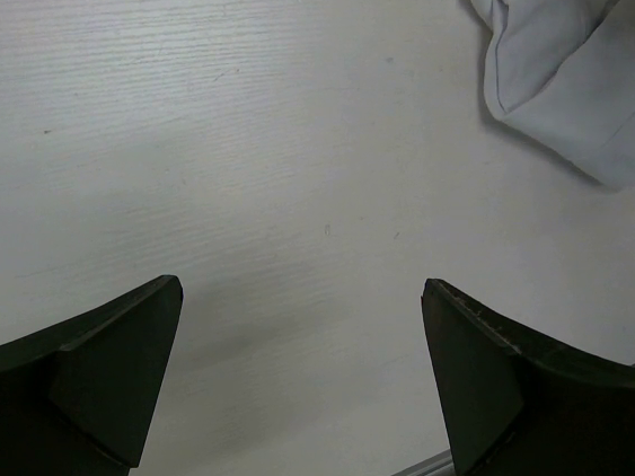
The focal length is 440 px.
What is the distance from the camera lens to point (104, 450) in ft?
0.32

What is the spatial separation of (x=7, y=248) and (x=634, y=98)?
0.47 m

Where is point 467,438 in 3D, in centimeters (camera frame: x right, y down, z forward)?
(3.6, 4.8, 10.6)

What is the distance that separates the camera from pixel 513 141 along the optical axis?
334 millimetres

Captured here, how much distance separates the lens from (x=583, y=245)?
14.74 inches

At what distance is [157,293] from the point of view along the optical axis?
130 millimetres

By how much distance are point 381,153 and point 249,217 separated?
0.10 m

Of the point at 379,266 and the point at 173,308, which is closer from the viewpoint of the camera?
the point at 173,308

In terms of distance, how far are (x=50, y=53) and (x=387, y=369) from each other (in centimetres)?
28.9

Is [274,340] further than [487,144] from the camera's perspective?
No

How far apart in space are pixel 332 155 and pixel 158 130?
107 millimetres

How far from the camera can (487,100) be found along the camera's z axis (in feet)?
1.05

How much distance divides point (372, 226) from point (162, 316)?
19.3 centimetres

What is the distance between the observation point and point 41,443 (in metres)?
0.08

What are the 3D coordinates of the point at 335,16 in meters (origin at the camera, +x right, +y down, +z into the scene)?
(0.011, -0.139, 0.276)

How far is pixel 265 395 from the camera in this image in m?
0.30

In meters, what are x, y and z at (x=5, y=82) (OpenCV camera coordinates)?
(-0.160, -0.079, 0.223)

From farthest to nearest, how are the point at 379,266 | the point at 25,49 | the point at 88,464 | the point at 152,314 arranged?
the point at 379,266 > the point at 25,49 > the point at 152,314 > the point at 88,464

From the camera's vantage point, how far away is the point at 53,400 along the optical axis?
0.261ft

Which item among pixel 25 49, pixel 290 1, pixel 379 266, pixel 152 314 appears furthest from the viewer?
pixel 379 266

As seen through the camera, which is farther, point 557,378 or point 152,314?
point 152,314

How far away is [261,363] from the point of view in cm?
29.2

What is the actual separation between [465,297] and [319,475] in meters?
0.25
